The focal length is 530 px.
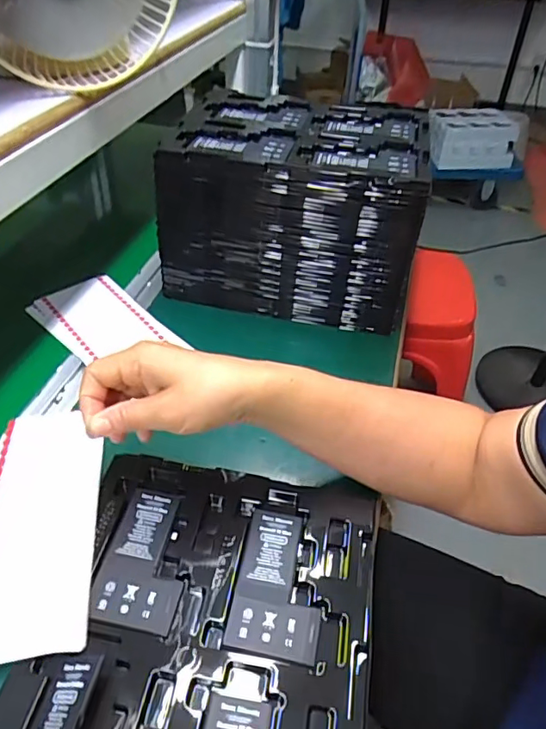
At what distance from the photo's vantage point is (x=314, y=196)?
1.705 ft

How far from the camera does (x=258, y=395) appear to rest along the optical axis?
36.2 cm

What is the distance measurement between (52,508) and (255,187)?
346mm

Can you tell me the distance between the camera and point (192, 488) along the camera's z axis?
16.86 inches

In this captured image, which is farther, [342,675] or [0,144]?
[0,144]

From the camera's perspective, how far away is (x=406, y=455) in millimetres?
408

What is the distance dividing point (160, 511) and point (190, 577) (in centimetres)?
6.0

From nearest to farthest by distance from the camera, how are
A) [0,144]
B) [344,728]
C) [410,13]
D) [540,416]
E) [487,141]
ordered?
1. [344,728]
2. [540,416]
3. [0,144]
4. [487,141]
5. [410,13]

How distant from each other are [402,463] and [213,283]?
315 millimetres

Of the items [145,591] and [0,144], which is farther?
[0,144]

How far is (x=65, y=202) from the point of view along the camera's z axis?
39.79 inches

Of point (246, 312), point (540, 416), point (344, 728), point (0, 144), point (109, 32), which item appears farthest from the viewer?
point (246, 312)

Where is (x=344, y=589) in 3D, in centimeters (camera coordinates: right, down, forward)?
(5.0, 15.8, 37.2)

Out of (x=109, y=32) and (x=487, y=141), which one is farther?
(x=487, y=141)

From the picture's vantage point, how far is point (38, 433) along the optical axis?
1.511 ft

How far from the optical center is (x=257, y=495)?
42.5 centimetres

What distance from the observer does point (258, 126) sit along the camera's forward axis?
59.3cm

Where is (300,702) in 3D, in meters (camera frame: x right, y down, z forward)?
(0.017, 0.206, 0.323)

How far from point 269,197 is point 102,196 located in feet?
2.34

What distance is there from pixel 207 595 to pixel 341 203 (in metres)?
0.37

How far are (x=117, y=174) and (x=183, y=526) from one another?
893 mm

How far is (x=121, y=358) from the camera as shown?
14.29 inches

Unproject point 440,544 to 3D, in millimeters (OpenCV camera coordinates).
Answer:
(191, 205, 604)
